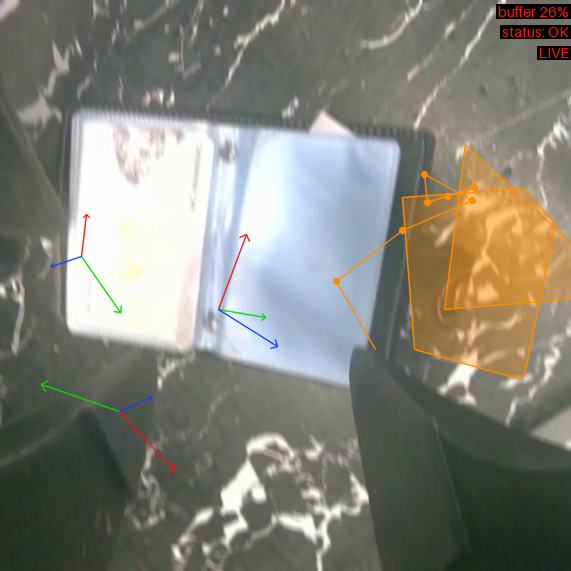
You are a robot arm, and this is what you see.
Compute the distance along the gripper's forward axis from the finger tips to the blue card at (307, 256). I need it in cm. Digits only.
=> 5.9
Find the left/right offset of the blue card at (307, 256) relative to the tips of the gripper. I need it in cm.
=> 2.2 to the right
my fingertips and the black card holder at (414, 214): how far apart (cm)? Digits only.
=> 9.1
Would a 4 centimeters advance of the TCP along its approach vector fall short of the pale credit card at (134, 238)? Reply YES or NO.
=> YES
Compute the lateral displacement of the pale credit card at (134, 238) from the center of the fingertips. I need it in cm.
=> 4.8 to the left
